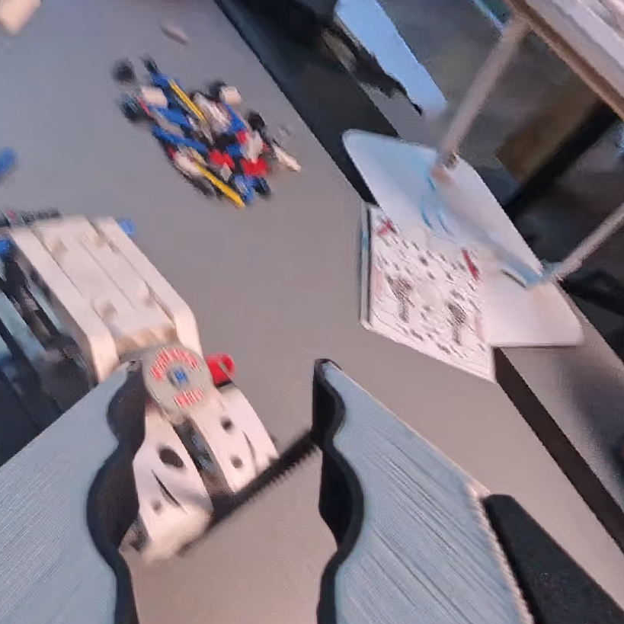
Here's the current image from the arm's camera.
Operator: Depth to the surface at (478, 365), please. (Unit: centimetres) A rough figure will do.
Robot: Maybe 44 centimetres.
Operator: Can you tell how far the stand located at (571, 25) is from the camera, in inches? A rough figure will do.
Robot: Close to 17 inches.
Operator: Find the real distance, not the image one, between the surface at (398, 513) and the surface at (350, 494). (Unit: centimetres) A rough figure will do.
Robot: 1 centimetre or so.
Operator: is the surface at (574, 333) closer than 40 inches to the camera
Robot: Yep
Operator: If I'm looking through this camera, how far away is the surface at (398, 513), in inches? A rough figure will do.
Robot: Roughly 4 inches.
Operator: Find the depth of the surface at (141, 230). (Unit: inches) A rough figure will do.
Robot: Close to 14 inches.
